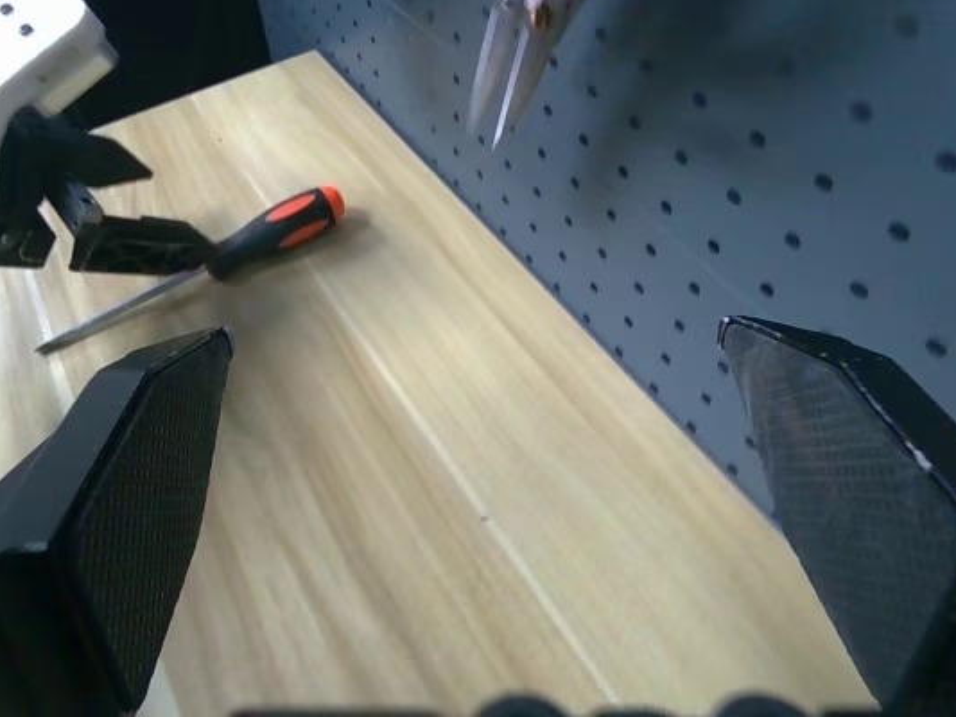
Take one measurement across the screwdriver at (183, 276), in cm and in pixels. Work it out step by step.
Physical size ≈ 18.2 cm
Edges: (36, 350), (341, 198)
Apparent size = √((341 - 36)² + (350 - 198)²) = 341 px
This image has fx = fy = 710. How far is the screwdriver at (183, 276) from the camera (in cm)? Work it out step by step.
Distance from the camera = focal length · physical size / apparent size = 710 · 18.2 / 341 = 37.9 cm
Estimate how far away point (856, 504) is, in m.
0.074
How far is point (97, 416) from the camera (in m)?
0.073
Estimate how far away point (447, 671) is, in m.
0.263
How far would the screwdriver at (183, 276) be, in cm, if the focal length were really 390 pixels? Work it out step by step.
Distance from the camera = focal length · physical size / apparent size = 390 · 18.2 / 341 = 20.8 cm
